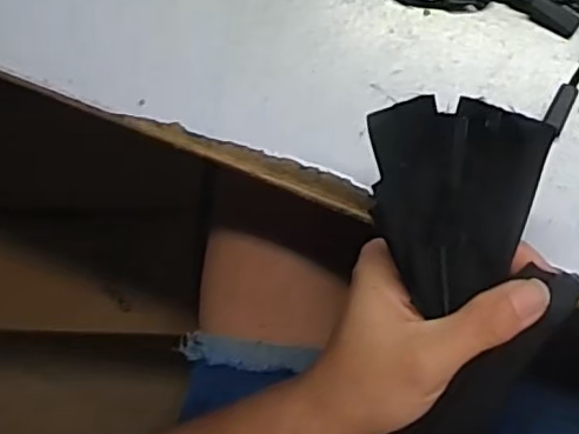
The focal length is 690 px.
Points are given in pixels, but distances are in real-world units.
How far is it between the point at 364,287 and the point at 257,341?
0.18 meters

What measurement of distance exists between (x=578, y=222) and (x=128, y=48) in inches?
9.10

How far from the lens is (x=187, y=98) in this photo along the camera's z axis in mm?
339

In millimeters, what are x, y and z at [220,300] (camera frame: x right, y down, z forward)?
(-43, 54, 459)

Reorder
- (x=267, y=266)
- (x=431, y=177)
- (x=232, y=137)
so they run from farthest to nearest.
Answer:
(x=267, y=266) > (x=232, y=137) > (x=431, y=177)

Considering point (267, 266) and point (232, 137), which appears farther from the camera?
point (267, 266)

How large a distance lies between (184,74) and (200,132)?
3.0 centimetres

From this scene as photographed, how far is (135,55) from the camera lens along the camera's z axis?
0.35m

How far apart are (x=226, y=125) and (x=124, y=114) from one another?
0.05 metres

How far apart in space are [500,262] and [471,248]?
1.6 centimetres

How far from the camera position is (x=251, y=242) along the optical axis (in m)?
0.45

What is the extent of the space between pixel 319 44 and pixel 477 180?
12.5cm

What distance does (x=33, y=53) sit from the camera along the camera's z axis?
1.191 feet

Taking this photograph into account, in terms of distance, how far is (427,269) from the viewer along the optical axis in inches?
9.96

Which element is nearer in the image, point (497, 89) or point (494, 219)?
point (494, 219)

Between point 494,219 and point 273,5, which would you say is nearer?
point 494,219

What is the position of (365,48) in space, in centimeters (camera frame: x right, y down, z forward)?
(3.6, -7.9, 31.9)

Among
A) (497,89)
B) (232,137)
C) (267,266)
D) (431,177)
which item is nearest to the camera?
(431,177)

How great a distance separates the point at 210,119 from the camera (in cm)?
33.6

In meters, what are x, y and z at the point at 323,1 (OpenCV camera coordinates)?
(0.017, -0.103, 0.325)

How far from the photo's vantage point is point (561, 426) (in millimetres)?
411

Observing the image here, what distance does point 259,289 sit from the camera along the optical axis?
44.3 cm

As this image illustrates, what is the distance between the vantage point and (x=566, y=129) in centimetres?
29.2
